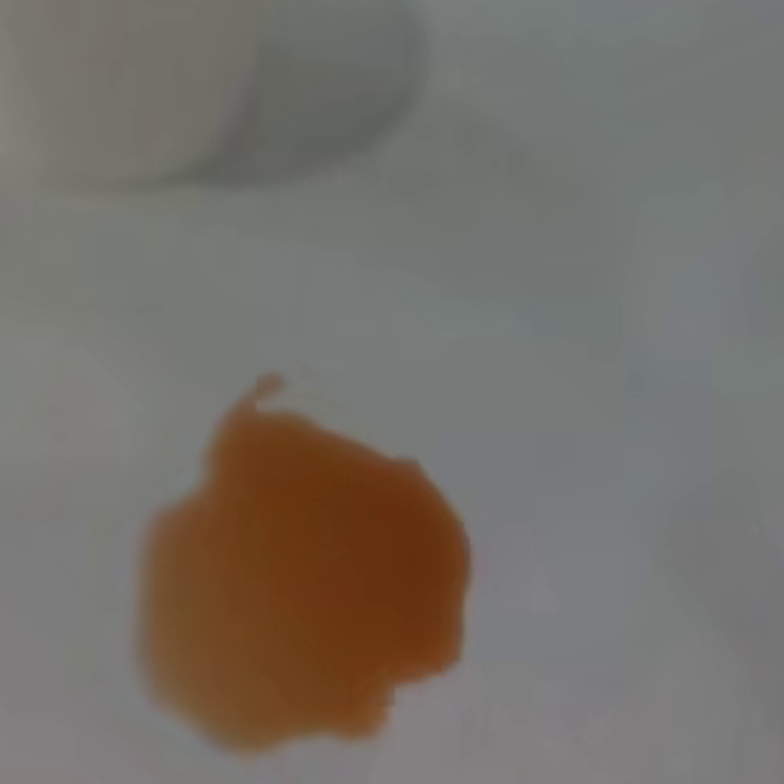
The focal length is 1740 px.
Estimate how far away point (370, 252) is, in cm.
32.9
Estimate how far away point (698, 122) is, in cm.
35.2
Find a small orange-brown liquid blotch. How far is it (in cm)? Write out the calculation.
Position in the image: (301, 580)
Endpoints: (204, 730), (396, 460)
Span in pixels = √((396 - 204)² + (730 - 460)²) = 331 px
True span ≈ 5.5 cm
Depth = focal length × true span / span in pixels = 1740 × 5.5 / 331 = 28.9 cm
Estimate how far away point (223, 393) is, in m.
0.31
